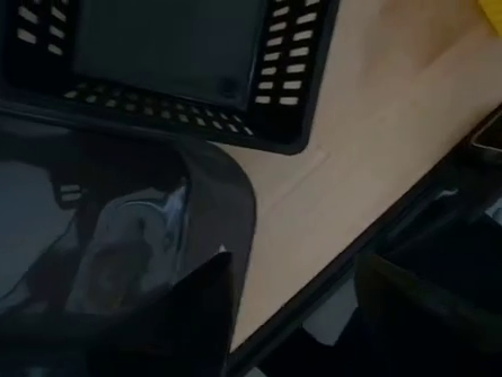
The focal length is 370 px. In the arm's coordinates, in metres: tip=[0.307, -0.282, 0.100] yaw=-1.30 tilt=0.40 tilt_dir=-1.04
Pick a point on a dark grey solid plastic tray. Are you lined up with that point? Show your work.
Dark grey solid plastic tray: at (16, 227)
Where the gripper would land: (210, 194)
Gap right in the picture ≈ -0.098 m
Gap up in the picture ≈ -0.008 m
Picture right, in the arm's axes = (cos(yaw), sin(yaw)) = (cos(-1.30), sin(-1.30)) = (0.267, -0.964)
Picture up, in the arm's axes = (-sin(yaw), cos(yaw)) = (0.964, 0.267)
Move = gap right · picture right + gap up · picture up = -0.098 · (0.267, -0.964) + (-0.008) · (0.964, 0.267) = (-0.034, 0.092) m
Target = tip + move = (0.307, -0.282) + (-0.034, 0.092) = (0.273, -0.190) m
Length of the move = √((-0.034)² + 0.092²) = 0.098 m
Lined up (within 0.02 m)? 0.098 ≥ 0.02, so no
